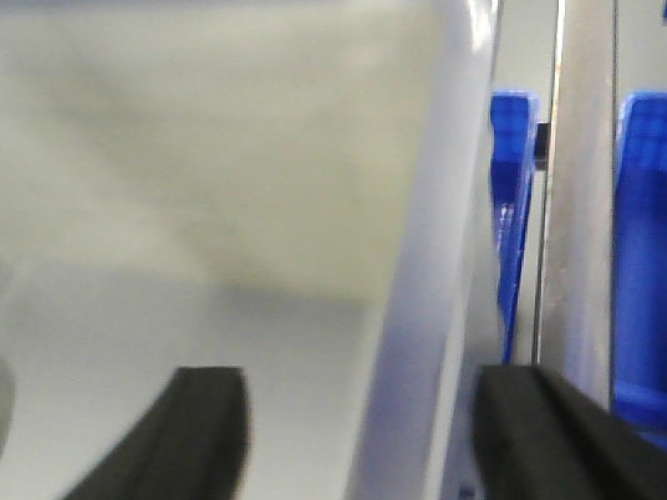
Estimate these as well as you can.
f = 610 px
For the surface at (346, 105) versus the surface at (213, 230), the deeper object is the surface at (213, 230).
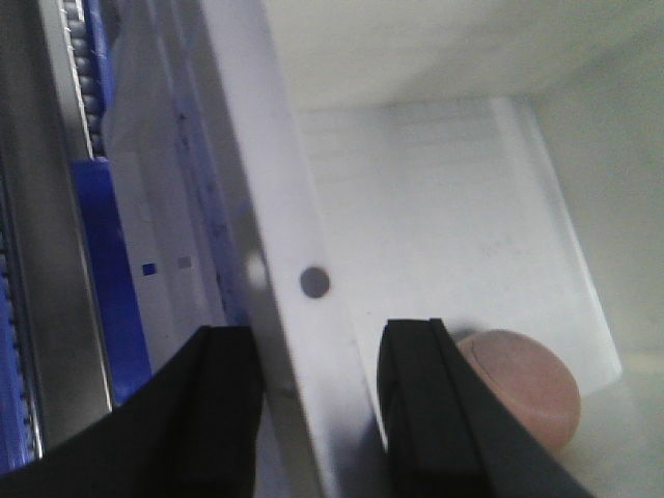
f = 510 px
For the surface at (458, 217) versus the surface at (305, 419), the deeper object is the surface at (458, 217).
